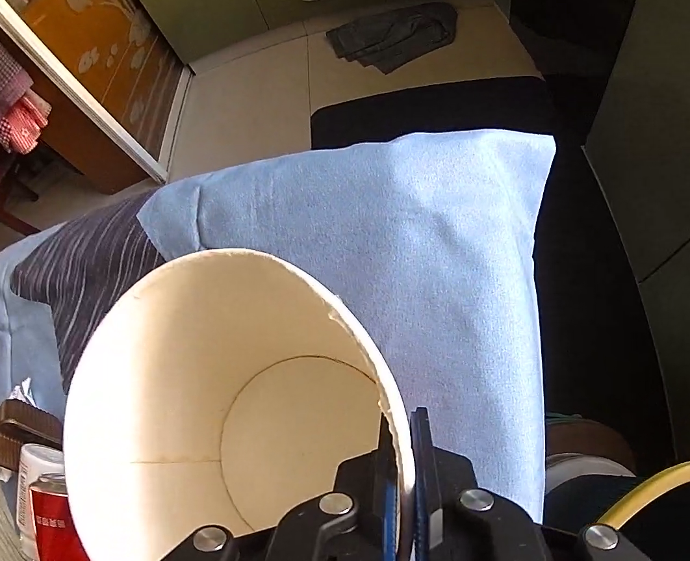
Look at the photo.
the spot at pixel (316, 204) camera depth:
9 in
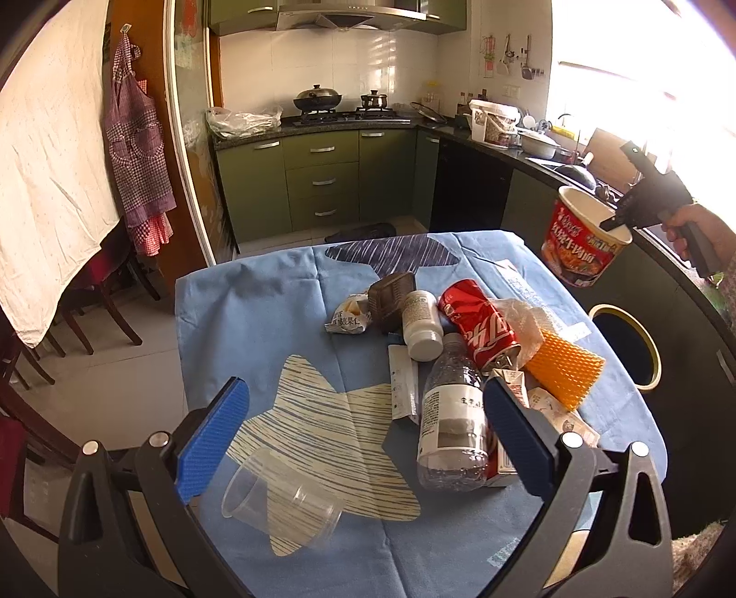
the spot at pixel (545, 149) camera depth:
40 in
